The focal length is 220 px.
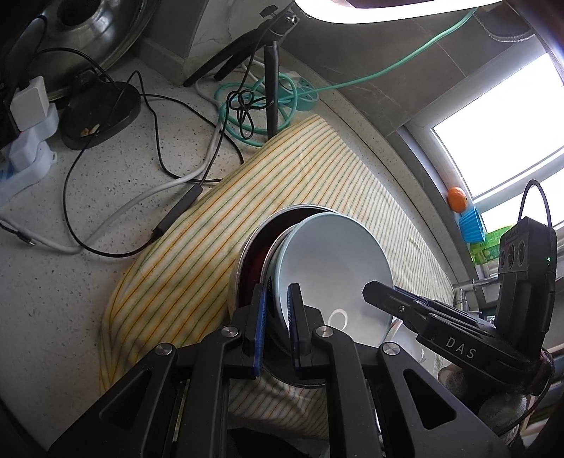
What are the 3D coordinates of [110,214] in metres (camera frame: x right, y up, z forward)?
(-0.177, 0.020, 0.177)

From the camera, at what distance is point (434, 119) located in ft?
1.378

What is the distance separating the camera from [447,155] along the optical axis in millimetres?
461

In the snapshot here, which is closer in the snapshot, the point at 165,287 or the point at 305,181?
the point at 165,287

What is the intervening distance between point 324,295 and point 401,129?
1.667 ft

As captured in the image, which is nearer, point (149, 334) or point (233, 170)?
point (149, 334)

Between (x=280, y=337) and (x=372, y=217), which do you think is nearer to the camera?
(x=280, y=337)

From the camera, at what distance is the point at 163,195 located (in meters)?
0.213

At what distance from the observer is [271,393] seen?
17.2 centimetres

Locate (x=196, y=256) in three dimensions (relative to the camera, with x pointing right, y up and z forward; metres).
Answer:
(-0.073, -0.020, 0.184)

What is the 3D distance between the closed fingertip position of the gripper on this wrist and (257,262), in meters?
0.022

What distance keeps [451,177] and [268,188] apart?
60.1 centimetres

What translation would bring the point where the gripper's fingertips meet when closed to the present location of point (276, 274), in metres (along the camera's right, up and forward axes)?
(-0.001, 0.012, -0.012)

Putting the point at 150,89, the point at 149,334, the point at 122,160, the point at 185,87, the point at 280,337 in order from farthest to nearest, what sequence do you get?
the point at 185,87 > the point at 150,89 > the point at 122,160 > the point at 149,334 > the point at 280,337

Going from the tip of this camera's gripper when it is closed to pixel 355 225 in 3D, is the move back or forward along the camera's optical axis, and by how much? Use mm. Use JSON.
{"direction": "forward", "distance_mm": 30}

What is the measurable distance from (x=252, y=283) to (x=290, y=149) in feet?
0.687

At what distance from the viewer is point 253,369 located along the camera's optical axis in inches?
2.53

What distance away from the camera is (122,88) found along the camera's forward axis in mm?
201

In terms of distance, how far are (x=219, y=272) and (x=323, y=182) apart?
0.617 feet

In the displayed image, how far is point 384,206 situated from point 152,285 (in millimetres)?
373

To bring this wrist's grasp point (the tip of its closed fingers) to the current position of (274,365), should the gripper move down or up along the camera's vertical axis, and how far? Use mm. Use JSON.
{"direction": "down", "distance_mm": 49}

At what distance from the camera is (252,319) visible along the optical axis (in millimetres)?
88

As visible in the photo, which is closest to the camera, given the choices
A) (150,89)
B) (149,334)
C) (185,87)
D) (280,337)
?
(280,337)

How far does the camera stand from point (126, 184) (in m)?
0.195

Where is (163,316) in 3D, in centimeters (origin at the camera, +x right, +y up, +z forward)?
(-9.6, -6.9, 15.5)

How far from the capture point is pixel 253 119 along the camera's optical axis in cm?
31.9

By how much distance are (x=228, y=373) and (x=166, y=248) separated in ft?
0.449
